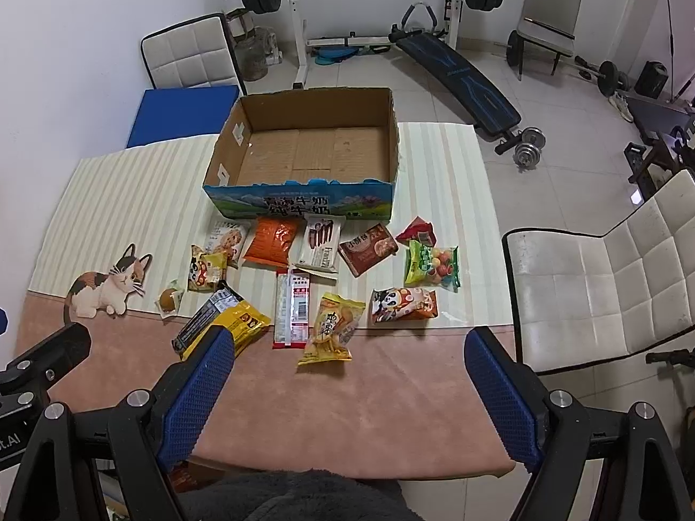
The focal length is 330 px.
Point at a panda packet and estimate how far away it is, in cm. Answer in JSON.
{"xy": [404, 305], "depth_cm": 47.0}
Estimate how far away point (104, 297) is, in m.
0.552
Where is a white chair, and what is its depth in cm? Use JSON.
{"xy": [613, 268], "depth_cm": 77.0}
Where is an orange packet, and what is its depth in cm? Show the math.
Pixel: (272, 241)
Endpoints: (264, 264), (276, 219)
Size in the image = √((276 - 264)² + (264 - 219)²) = 47 px
True size ≈ 8.1 cm
Distance from the camera = focal length · true size / size in the image = 330 · 8.1 / 47 = 56.9 cm
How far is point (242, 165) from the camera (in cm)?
67.0
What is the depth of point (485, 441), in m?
0.398
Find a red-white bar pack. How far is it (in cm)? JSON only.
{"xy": [293, 308], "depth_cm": 52.1}
